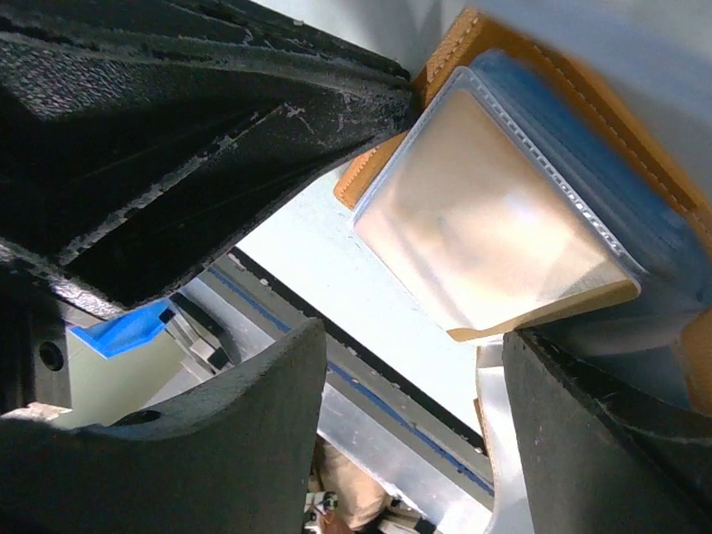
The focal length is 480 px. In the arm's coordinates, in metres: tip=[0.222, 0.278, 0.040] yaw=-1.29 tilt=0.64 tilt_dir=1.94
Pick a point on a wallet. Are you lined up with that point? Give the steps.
Wallet: pixel (478, 33)
Where the gripper would land, going straight down: (424, 311)
Gap right in the image ≈ 0.000 m
Gap up in the image ≈ 0.082 m
Image right, in the arm's axes = (cos(yaw), sin(yaw)) = (cos(-1.29), sin(-1.29)) = (0.277, -0.961)
Image up, in the arm's axes = (-sin(yaw), cos(yaw)) = (0.961, 0.277)
Move = gap right * image right + gap up * image up = 0.000 * (0.277, -0.961) + 0.082 * (0.961, 0.277) = (0.079, 0.023) m
Goal = tip + move = (0.222, 0.278) + (0.079, 0.023) = (0.301, 0.301) m
Length of the move = sqrt(0.079^2 + 0.023^2) = 0.082 m
Lined up (within 0.02 m)? 0.082 >= 0.02, so no
